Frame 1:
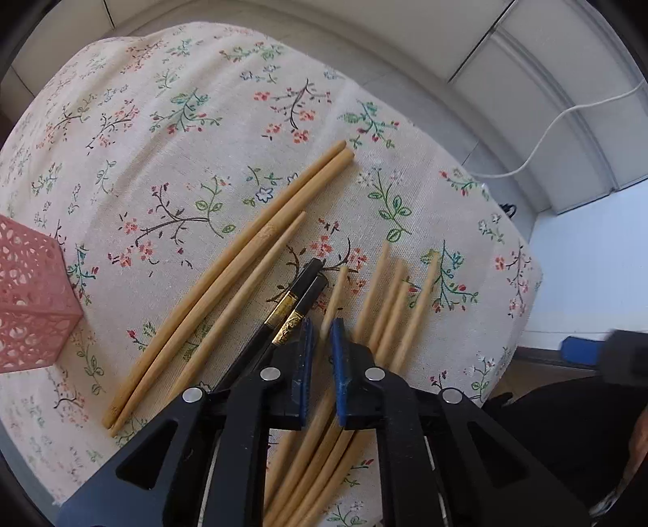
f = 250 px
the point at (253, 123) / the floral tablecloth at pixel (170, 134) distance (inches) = 2
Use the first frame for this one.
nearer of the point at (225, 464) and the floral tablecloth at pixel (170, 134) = point at (225, 464)
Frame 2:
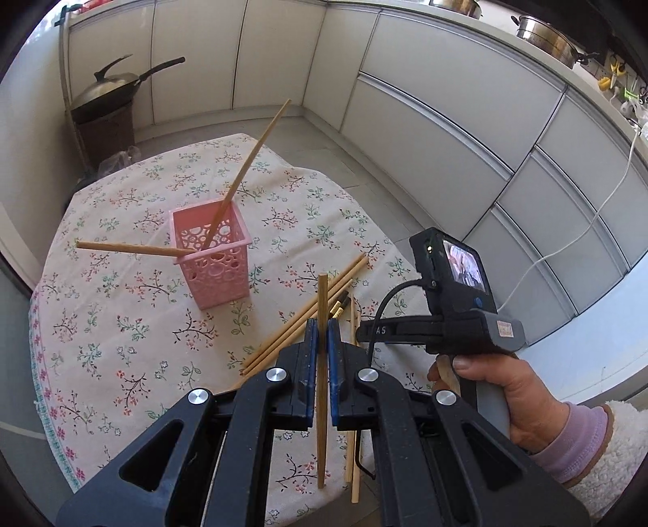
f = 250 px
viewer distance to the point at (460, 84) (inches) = 20
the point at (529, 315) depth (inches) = 22
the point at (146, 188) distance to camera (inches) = 14
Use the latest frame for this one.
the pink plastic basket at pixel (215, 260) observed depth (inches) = 9
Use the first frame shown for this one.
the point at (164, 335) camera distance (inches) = 4
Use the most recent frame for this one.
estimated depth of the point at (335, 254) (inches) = 15
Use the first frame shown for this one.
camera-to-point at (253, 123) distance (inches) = 5
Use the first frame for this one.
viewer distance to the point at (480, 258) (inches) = 6
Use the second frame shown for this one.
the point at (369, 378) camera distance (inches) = 3
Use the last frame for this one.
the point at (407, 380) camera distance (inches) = 11
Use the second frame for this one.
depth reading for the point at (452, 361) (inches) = 6
